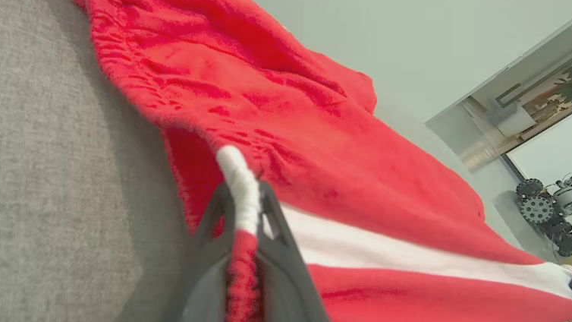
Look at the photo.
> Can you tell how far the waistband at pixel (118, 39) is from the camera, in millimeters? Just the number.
144
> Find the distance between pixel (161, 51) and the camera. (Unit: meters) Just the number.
0.159
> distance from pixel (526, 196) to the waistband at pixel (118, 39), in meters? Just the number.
3.502
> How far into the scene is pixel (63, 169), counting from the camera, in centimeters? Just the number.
10.2
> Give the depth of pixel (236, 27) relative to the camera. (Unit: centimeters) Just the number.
18.4
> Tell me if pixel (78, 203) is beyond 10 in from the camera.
no
